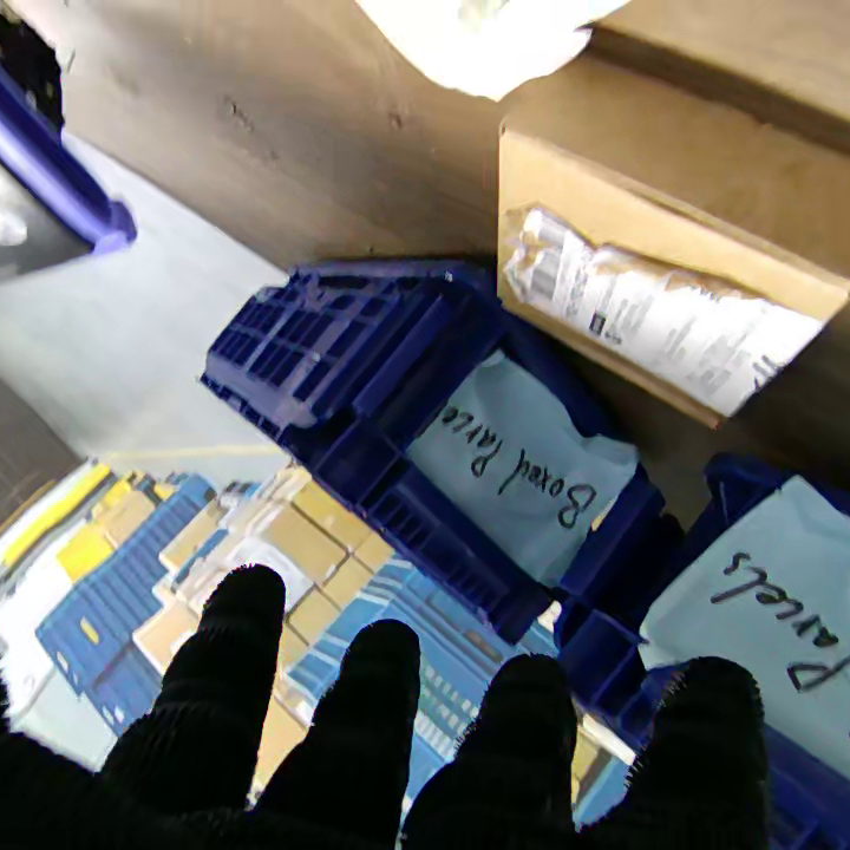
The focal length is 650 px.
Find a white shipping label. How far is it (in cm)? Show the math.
Position in the image: (712, 338)
Endpoints: (509, 263), (779, 370)
Size in the image = √((779 - 509)² + (370 - 263)²) = 290 px
True size ≈ 9.9 cm
Distance from the camera = focal length · true size / size in the image = 650 · 9.9 / 290 = 22.2 cm
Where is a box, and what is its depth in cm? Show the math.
Position in the image: (665, 184)
Endpoints: (499, 169), (834, 313)
Size in the image = √((834 - 499)² + (313 - 169)²) = 365 px
True size ≈ 10.3 cm
Distance from the camera = focal length · true size / size in the image = 650 · 10.3 / 365 = 18.3 cm
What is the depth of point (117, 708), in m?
0.585
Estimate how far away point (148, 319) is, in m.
0.823
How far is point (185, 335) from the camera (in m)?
0.795
